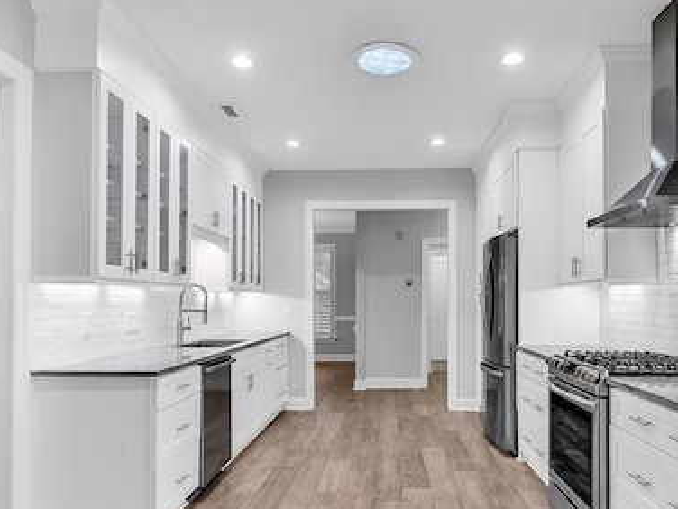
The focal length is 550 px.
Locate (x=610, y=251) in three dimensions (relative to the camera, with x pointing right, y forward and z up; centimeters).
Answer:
(163, 324, 1)

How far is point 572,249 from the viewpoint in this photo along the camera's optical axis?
148 inches

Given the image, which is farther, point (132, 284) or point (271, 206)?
point (271, 206)

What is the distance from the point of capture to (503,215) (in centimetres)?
470

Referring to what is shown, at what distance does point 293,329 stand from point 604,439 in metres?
4.18

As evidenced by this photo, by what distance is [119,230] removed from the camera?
3.03 metres

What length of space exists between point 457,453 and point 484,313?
1375mm

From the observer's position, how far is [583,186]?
3.62 metres

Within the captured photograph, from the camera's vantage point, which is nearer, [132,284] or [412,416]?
[132,284]

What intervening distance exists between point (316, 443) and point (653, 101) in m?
3.52

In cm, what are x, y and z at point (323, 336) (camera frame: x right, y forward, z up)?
(-28, 1059, -160)

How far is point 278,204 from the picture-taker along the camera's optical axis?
6.41m

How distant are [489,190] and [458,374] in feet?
6.66

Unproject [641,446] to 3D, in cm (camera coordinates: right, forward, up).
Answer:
(118, 205, -75)

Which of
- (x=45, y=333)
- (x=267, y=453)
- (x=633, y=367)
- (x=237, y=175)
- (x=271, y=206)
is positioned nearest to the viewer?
(x=633, y=367)

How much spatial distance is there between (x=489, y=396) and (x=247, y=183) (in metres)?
3.15

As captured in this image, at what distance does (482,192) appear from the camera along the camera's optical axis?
5.75 meters

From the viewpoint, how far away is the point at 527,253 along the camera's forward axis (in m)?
4.14

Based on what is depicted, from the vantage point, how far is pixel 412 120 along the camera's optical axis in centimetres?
469

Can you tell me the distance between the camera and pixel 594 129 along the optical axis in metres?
3.47

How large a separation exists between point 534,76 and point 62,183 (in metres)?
2.97

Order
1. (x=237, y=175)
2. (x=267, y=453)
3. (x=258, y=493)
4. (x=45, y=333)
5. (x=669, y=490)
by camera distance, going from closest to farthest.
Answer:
(x=669, y=490) < (x=45, y=333) < (x=258, y=493) < (x=267, y=453) < (x=237, y=175)
